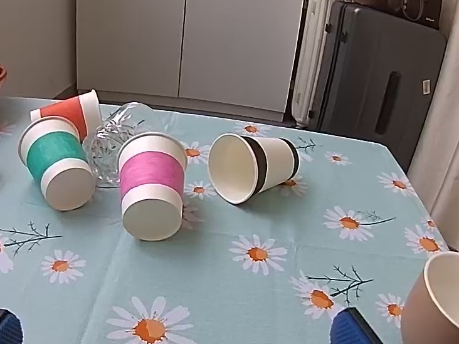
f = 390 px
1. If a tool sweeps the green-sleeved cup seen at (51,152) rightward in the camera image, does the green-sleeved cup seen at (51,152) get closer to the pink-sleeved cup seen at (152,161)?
Yes
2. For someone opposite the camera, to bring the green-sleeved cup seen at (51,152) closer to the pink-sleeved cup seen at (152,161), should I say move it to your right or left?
Left
